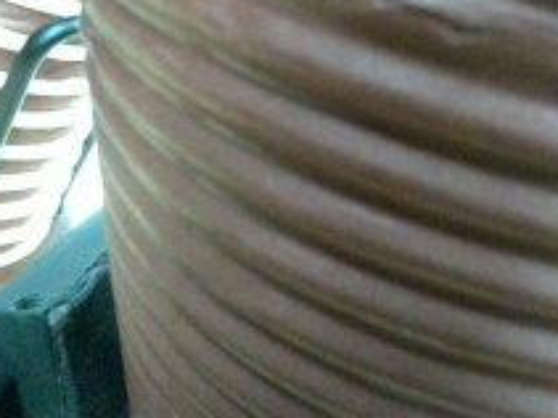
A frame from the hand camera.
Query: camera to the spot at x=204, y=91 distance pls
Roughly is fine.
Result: I'd estimate 5 cm.
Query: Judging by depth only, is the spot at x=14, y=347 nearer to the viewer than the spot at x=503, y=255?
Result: no
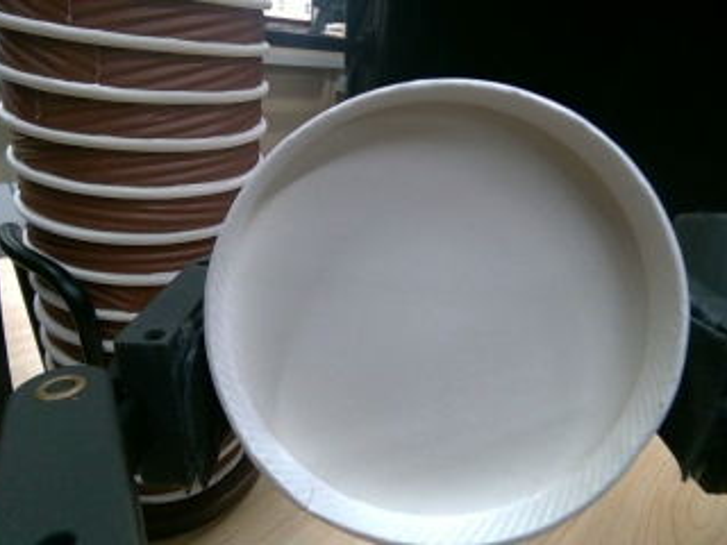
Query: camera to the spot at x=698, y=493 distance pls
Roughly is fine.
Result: I'd estimate 28 cm.
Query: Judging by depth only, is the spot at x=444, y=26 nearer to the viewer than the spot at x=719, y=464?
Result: no
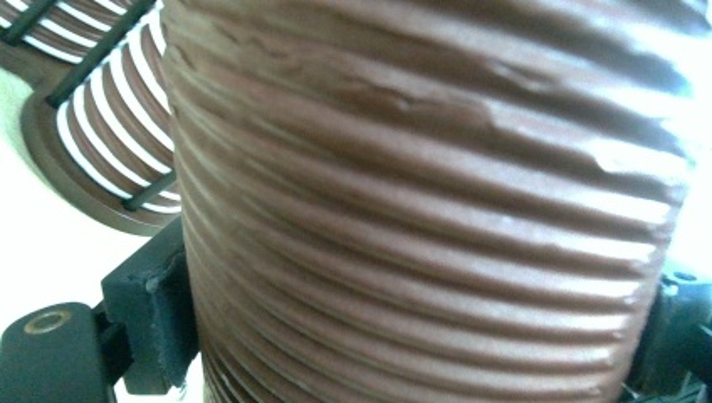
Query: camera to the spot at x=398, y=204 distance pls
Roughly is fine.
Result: I'd estimate 4 cm.
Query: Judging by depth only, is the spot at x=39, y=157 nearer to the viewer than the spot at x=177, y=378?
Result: no
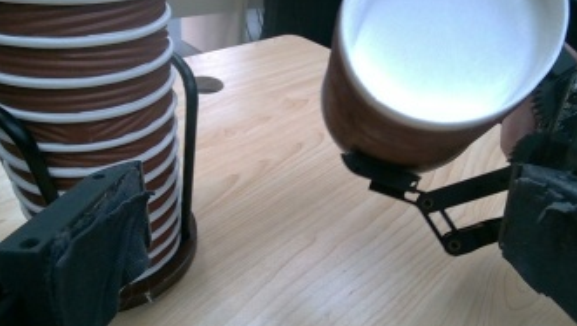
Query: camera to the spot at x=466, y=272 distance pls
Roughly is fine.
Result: I'd estimate 28 cm.
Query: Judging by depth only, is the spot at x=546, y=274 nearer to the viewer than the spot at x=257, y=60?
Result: yes
